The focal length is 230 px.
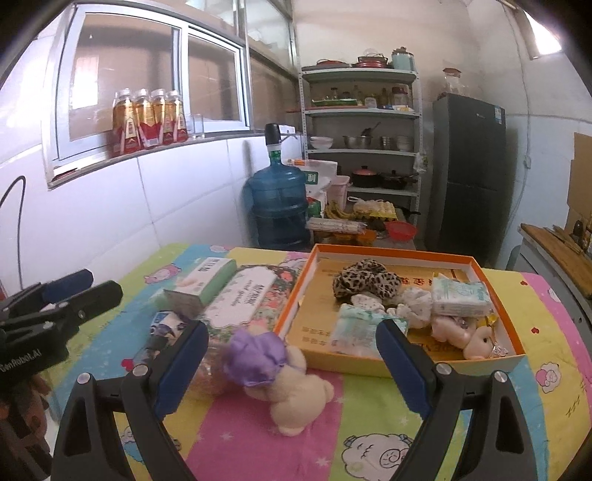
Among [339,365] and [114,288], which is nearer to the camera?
[114,288]

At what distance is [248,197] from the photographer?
40.46 inches

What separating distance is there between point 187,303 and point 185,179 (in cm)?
52.9

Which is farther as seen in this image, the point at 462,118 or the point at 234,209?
the point at 462,118

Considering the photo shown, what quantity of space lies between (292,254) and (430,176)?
200.9cm

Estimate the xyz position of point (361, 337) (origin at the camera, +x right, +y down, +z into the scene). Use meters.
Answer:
(0.068, 0.078, 0.209)

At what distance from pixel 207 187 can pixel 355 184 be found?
147.0cm

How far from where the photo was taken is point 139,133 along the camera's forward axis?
0.423m

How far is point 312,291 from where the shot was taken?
32.9 cm

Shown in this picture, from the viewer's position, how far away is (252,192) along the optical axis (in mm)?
1001

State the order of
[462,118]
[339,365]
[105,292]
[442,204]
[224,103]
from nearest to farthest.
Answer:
[105,292] → [339,365] → [224,103] → [462,118] → [442,204]

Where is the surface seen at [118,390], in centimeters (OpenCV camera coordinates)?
(-6.2, 4.7, 5.2)

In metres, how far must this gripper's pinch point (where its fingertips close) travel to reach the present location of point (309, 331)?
0.142

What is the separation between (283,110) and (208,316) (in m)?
2.051

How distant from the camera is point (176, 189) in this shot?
602 millimetres

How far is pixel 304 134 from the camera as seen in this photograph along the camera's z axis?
5.547ft

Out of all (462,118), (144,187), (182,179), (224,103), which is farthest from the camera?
(462,118)

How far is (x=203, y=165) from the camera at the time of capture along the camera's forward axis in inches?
27.81

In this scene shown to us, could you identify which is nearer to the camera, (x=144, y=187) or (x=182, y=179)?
(x=144, y=187)

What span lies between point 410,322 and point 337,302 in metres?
0.105

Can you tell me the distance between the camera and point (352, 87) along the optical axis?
163.2 cm

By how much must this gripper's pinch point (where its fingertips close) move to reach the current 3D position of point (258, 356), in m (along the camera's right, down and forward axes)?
(-0.029, 0.040, 0.035)

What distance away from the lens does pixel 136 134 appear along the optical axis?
1.345ft

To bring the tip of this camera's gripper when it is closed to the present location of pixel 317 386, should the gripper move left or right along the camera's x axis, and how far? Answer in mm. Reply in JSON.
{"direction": "right", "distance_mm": 20}

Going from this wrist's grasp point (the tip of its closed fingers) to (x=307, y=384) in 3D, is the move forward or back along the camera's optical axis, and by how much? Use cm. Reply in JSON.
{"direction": "forward", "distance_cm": 4.4}

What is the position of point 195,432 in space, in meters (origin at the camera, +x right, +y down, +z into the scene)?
(-0.094, 0.167, 0.155)

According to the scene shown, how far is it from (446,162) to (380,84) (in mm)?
970
